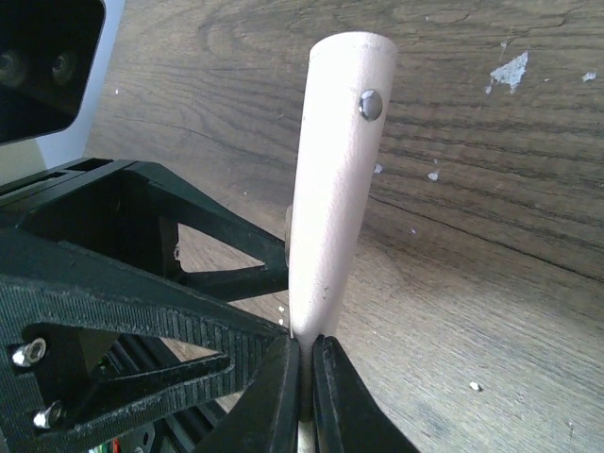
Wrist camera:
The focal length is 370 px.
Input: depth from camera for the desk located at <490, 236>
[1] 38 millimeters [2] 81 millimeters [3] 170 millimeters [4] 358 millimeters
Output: 3
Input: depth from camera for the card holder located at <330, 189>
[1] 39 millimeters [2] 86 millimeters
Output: 2
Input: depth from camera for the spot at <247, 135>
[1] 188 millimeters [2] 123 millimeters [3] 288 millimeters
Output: 3
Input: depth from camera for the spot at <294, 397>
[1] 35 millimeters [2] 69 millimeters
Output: 2
